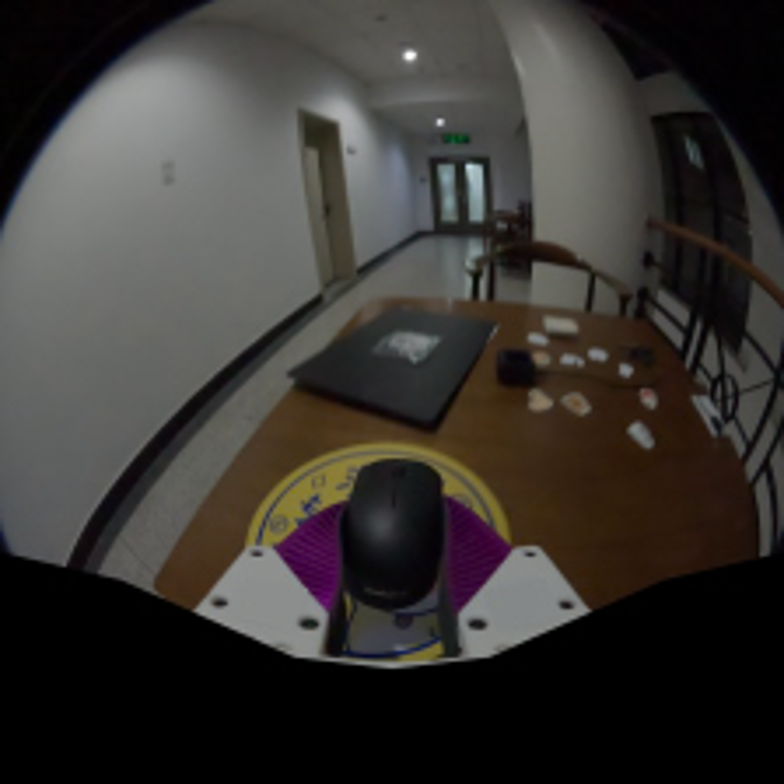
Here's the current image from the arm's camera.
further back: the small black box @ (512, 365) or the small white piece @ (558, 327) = small white piece
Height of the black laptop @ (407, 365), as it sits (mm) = 16
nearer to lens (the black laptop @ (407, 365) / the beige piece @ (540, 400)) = beige piece
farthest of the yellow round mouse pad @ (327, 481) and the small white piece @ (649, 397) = small white piece
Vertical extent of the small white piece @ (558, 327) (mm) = 19
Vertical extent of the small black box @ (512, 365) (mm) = 33
